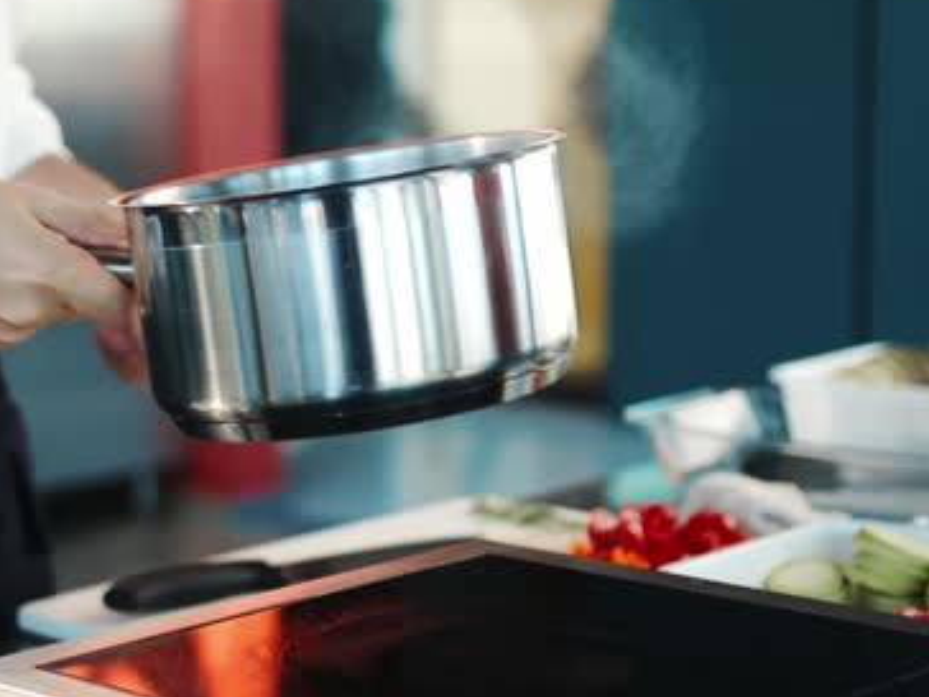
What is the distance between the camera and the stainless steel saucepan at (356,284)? I'd estimate 120.8 cm.
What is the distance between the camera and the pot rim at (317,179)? I'd estimate 132.4 cm.
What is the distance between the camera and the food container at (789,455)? I'd estimate 177.8 cm.
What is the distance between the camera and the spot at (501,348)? I'd estimate 123.3 cm.
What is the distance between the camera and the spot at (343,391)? I'd estimate 121.8 cm.
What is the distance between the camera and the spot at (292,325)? I'd estimate 121.6 cm.
